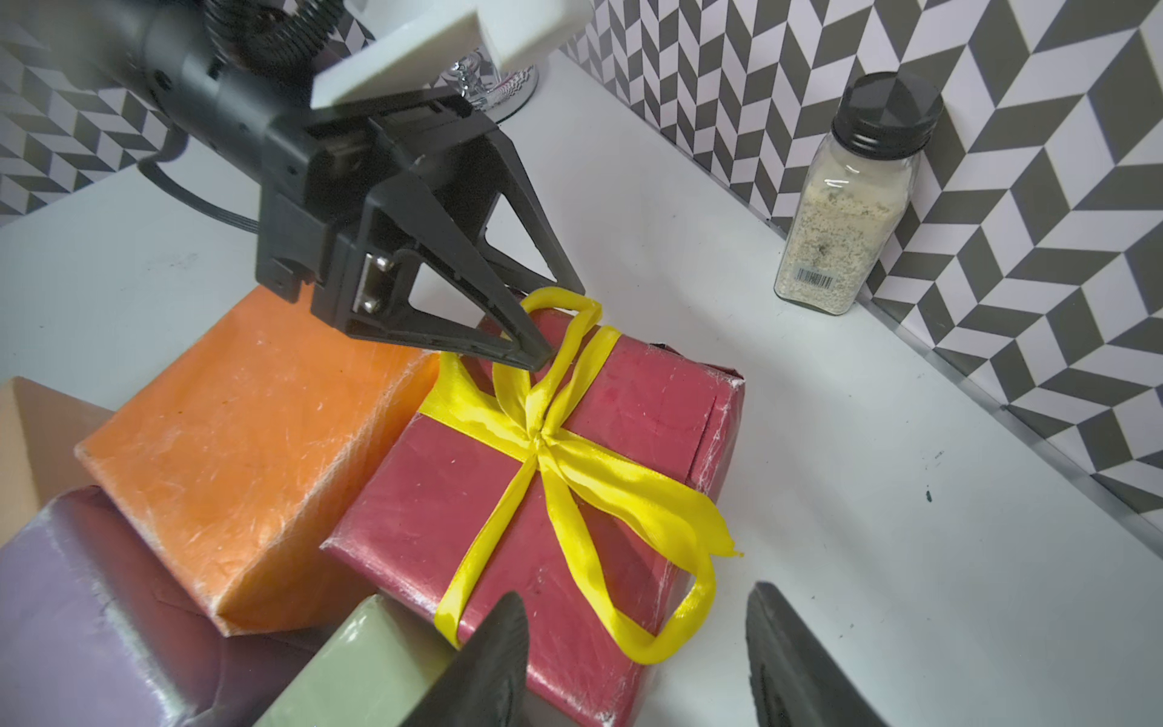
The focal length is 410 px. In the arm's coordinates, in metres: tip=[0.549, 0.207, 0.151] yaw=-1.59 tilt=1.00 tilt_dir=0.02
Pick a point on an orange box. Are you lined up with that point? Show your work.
Orange box: at (236, 458)
Going straight down, the gripper lands at: (610, 612)
Gap right in the image ≈ -0.171 m
Gap up in the image ≈ 0.058 m
Image right, in the arm's axes = (cos(yaw), sin(yaw)) = (cos(-1.59), sin(-1.59)) = (-0.019, -1.000)
Image up, in the arm's axes = (-sin(yaw), cos(yaw)) = (1.000, -0.019)
Move = gap right × image right + gap up × image up = -0.171 × (-0.019, -1.000) + 0.058 × (1.000, -0.019) = (0.061, 0.170) m
Target = tip + move = (0.549, 0.207) + (0.061, 0.170) = (0.610, 0.377) m
Length of the move = √(0.061² + 0.170²) = 0.181 m
Lined up (within 0.02 m)? 0.181 ≥ 0.02, so no
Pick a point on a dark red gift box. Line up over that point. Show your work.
Dark red gift box: at (660, 410)
Going straight down, the gripper lands at: (610, 612)
Gap right in the image ≈ 0.023 m
Gap up in the image ≈ 0.070 m
Image right, in the arm's axes = (cos(yaw), sin(yaw)) = (cos(-1.59), sin(-1.59)) = (-0.019, -1.000)
Image up, in the arm's axes = (-sin(yaw), cos(yaw)) = (1.000, -0.019)
Move = gap right × image right + gap up × image up = 0.023 × (-0.019, -1.000) + 0.070 × (1.000, -0.019) = (0.070, -0.024) m
Target = tip + move = (0.549, 0.207) + (0.070, -0.024) = (0.619, 0.183) m
Length of the move = √(0.070² + (-0.024)²) = 0.074 m
Lined up already (within 0.02 m)? 0.074 ≥ 0.02, so no
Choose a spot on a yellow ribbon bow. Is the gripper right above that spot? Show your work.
Yellow ribbon bow: at (672, 516)
Going straight down, the gripper lands at: (610, 612)
Gap right in the image ≈ 0.023 m
Gap up in the image ≈ 0.028 m
Image right, in the arm's axes = (cos(yaw), sin(yaw)) = (cos(-1.59), sin(-1.59)) = (-0.019, -1.000)
Image up, in the arm's axes = (-sin(yaw), cos(yaw)) = (1.000, -0.019)
Move = gap right × image right + gap up × image up = 0.023 × (-0.019, -1.000) + 0.028 × (1.000, -0.019) = (0.028, -0.024) m
Target = tip + move = (0.549, 0.207) + (0.028, -0.024) = (0.577, 0.183) m
Length of the move = √(0.028² + (-0.024)²) = 0.037 m
Lined up (within 0.02 m)? 0.037 ≥ 0.02, so no
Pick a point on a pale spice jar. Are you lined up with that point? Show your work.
Pale spice jar: at (862, 172)
Going straight down, the gripper lands at: (610, 612)
Gap right in the image ≈ 0.138 m
Gap up in the image ≈ 0.195 m
Image right, in the arm's axes = (cos(yaw), sin(yaw)) = (cos(-1.59), sin(-1.59)) = (-0.019, -1.000)
Image up, in the arm's axes = (-sin(yaw), cos(yaw)) = (1.000, -0.019)
Move = gap right × image right + gap up × image up = 0.138 × (-0.019, -1.000) + 0.195 × (1.000, -0.019) = (0.192, -0.142) m
Target = tip + move = (0.549, 0.207) + (0.192, -0.142) = (0.741, 0.065) m
Length of the move = √(0.192² + (-0.142)²) = 0.239 m
Lined up (within 0.02 m)? 0.239 ≥ 0.02, so no
